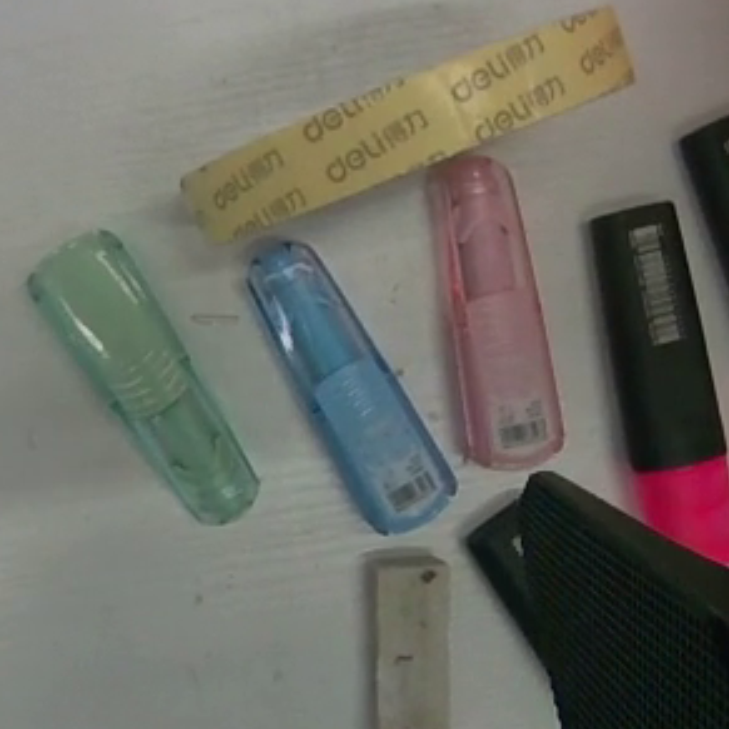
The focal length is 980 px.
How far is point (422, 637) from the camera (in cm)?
27.3
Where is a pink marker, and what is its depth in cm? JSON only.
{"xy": [494, 311], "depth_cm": 26.3}
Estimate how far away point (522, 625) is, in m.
0.280
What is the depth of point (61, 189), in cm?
25.8
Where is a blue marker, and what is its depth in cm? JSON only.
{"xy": [394, 469], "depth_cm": 26.3}
